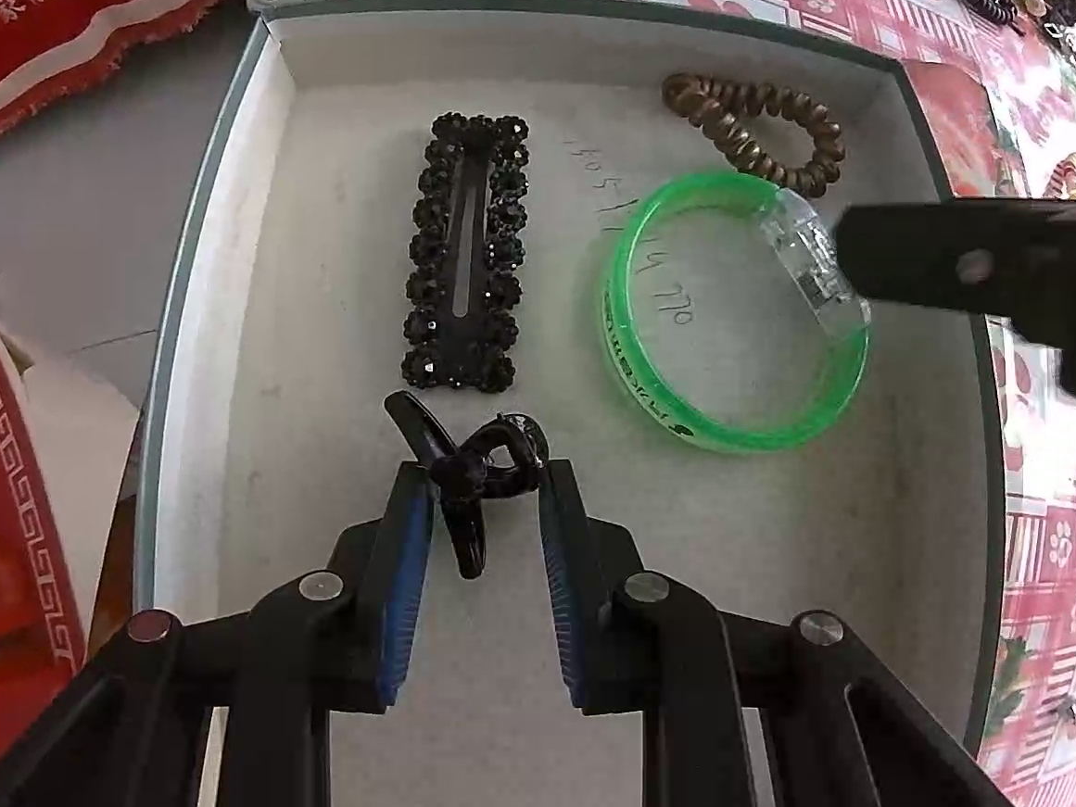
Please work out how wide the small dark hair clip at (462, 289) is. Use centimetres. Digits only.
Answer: 2.9
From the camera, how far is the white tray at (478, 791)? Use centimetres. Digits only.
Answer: 11.1
